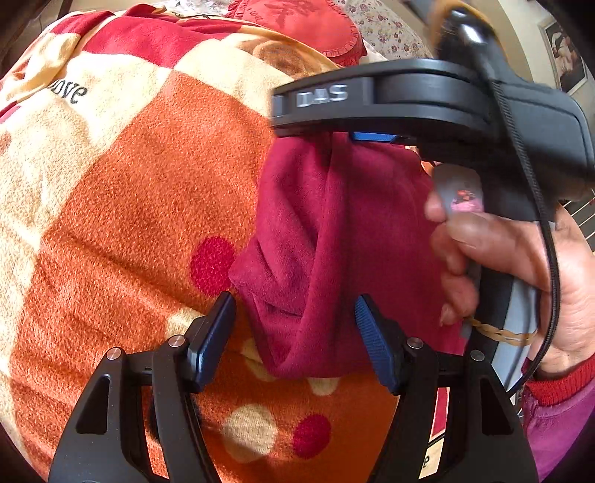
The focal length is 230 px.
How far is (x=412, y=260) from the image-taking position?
15.8 centimetres

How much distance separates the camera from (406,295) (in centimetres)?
14.9

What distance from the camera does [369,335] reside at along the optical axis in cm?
9.3

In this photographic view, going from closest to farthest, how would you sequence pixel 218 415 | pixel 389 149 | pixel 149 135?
pixel 218 415, pixel 149 135, pixel 389 149

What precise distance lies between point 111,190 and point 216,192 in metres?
0.062

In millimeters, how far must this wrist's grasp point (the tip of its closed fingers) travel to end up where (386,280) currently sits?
64

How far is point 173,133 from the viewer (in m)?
0.114

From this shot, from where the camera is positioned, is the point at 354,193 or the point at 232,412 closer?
the point at 232,412

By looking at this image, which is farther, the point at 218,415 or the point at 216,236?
the point at 216,236

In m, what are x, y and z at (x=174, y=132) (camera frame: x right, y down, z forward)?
(-0.073, -0.068, 0.115)

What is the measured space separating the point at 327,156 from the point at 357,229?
0.051m

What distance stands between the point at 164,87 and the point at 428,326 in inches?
10.33

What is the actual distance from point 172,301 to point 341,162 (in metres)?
0.131

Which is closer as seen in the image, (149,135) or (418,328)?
(149,135)

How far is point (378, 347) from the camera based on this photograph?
80mm

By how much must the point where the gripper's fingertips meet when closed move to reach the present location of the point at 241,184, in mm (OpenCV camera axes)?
(-33, -71, 5)

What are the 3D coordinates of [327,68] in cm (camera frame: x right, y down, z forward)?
(4.7, -24.9, 25.3)

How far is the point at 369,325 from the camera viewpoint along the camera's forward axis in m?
0.095

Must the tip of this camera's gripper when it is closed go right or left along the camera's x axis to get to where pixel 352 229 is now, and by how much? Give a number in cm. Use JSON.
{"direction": "right", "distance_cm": 3.7}

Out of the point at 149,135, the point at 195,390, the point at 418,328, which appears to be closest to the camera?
the point at 195,390

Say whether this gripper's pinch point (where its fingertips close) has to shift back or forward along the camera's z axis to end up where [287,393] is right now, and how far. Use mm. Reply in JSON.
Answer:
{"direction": "back", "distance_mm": 22}

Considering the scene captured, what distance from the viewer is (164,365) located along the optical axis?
60 millimetres

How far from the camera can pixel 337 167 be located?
0.142m

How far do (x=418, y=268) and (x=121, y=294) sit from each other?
0.191 m

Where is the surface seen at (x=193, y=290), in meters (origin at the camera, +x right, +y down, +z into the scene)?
(-0.050, 0.023, 0.104)

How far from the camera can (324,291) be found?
0.116 m

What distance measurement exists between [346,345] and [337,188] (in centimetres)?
9.3
